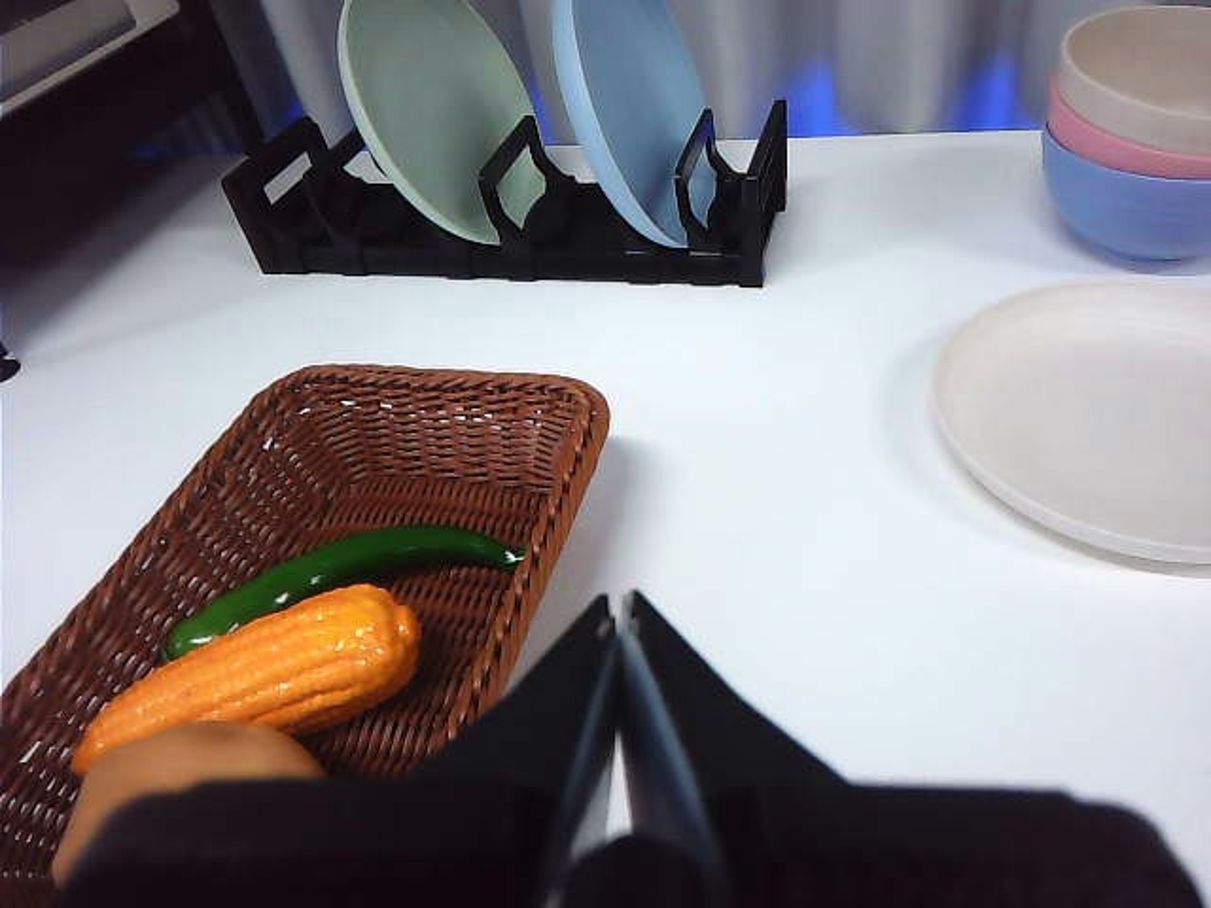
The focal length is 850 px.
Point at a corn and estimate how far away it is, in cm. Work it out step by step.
Location: (299, 670)
Opposite edges: (72, 765), (416, 621)
Span in the image = √((416 − 72)² + (765 − 621)²) = 373 px
Actual span ≈ 13.9 cm
Distance = focal length × actual span / span in the image = 850 × 13.9 / 373 = 31.7 cm
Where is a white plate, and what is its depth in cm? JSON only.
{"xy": [1073, 388], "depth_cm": 45.5}
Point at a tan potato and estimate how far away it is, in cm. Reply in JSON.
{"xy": [192, 755], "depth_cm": 28.8}
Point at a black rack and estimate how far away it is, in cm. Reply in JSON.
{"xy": [337, 222], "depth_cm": 66.7}
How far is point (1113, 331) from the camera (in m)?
0.48
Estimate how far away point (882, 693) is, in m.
0.35
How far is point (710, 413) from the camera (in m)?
0.49
